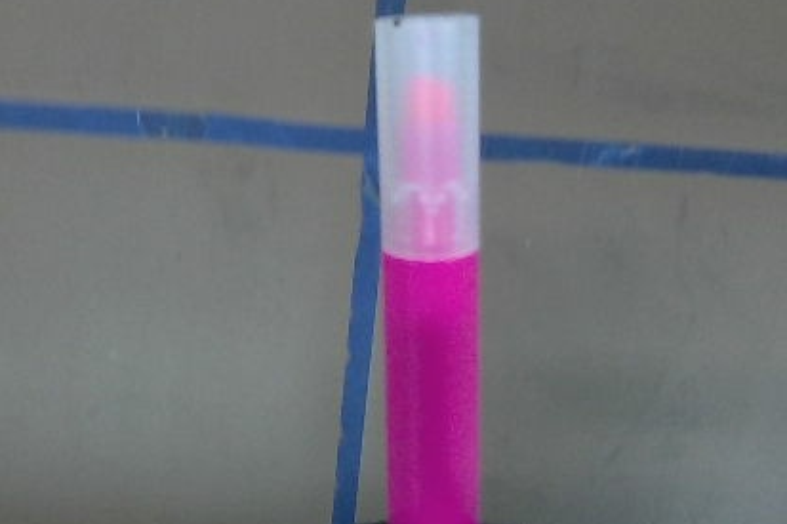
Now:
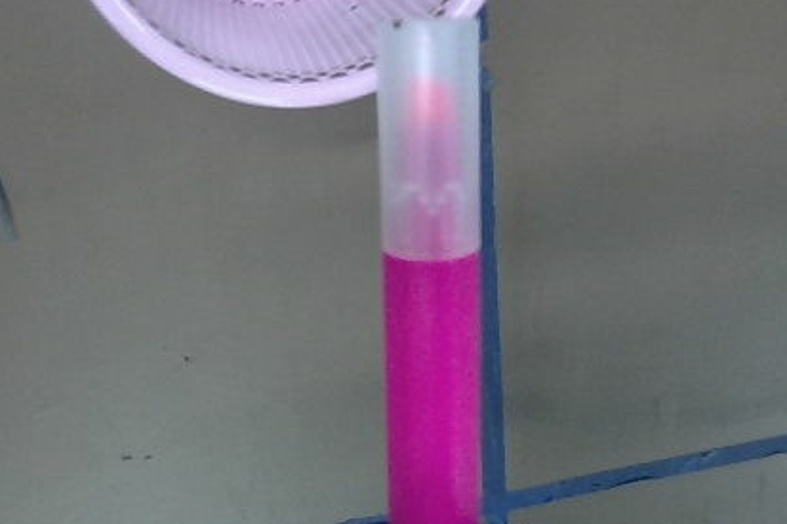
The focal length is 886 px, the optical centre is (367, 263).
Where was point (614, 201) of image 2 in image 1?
out of view
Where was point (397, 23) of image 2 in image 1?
moved
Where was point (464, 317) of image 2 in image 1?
moved
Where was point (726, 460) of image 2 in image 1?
[646, 162]
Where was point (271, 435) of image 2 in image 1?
out of view
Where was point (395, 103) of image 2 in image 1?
moved
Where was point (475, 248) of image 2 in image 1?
moved
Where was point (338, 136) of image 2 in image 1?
out of view
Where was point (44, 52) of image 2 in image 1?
out of view
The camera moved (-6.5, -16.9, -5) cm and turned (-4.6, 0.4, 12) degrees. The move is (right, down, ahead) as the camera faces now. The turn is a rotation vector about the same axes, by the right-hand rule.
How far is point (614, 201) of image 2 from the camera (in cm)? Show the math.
In image 1: out of view, so can't triangulate
Estimated depth: about 31.6 cm
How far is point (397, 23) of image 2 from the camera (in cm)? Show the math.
In image 1: it moved, so can't triangulate
Estimated depth: about 13.4 cm
